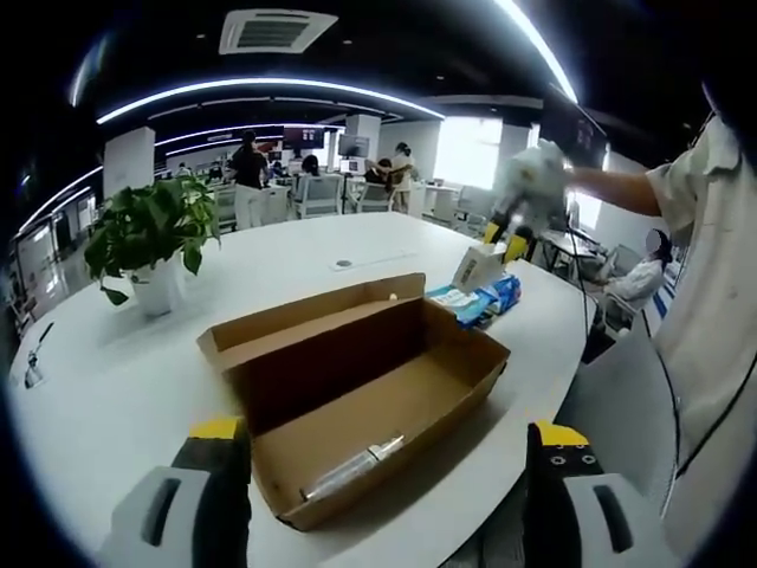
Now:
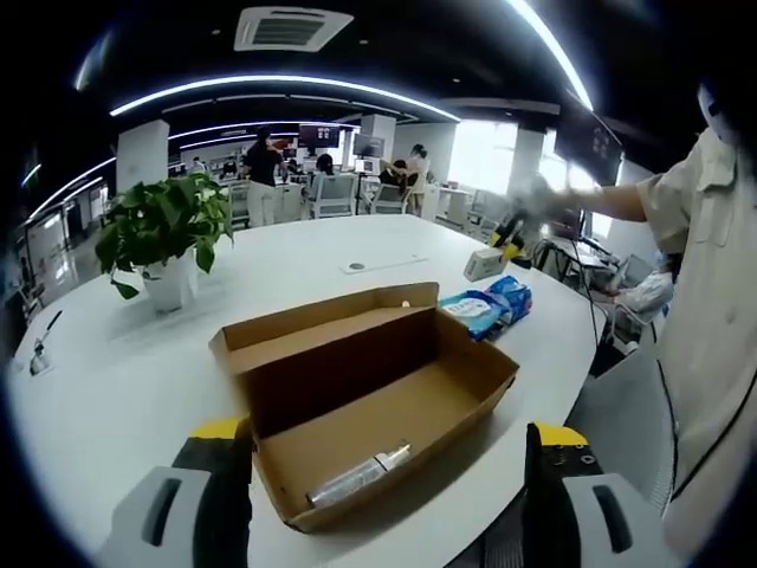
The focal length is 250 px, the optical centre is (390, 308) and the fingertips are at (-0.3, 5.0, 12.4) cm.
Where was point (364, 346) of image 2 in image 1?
[353, 338]
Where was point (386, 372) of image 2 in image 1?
[376, 364]
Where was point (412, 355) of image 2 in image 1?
[402, 347]
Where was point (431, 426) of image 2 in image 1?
[423, 415]
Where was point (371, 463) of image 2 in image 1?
[365, 455]
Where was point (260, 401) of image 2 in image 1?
[252, 398]
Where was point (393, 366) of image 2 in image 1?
[383, 358]
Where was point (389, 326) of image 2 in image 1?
[376, 317]
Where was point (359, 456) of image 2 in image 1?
[352, 448]
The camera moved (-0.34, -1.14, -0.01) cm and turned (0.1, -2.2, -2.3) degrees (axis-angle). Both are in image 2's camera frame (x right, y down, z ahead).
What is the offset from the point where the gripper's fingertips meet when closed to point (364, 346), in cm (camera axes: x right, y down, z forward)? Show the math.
Match in image 1: (353, 338)
Lens distortion: small
Without the rotation = (353, 338) rotated by (-0.1, 2.2, 2.3) degrees = (362, 337)
Parallax in y = 337 - 346 = -9 px, too small to triangulate
Depth by eye ~ 30.6 cm
Right of the camera = (x - centre x) * depth / focal length = (364 - 390) * 30.6 / 250 = -3.2 cm
Down from the camera = (y - centre y) * depth / focal length = (346 - 308) * 30.6 / 250 = 4.7 cm
From the fingertips = (right, down, depth) - fingertips = (-3.2, 4.7, 30.6) - (-0.3, 5.0, 12.4) = (-2.9, -0.3, 18.2) cm
If I closed now, would that point be between the fingertips? no
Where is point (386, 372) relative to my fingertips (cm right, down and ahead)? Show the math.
Match in image 1: (376, 364)
Lens distortion: small
Without the rotation = (376, 364) rotated by (-0.1, 2.2, 2.3) degrees = (383, 364)
Parallax in y = 364 - 372 = -8 px, too small to triangulate
Depth by eye ~ 35.0 cm
Right of the camera = (x - centre x) * depth / focal length = (386 - 390) * 35.0 / 250 = -0.6 cm
Down from the camera = (y - centre y) * depth / focal length = (372 - 308) * 35.0 / 250 = 9.0 cm
From the fingertips = (right, down, depth) - fingertips = (-0.6, 9.0, 35.0) - (-0.3, 5.0, 12.4) = (-0.3, 4.0, 22.6) cm
If I closed now, would that point be between the fingertips? no
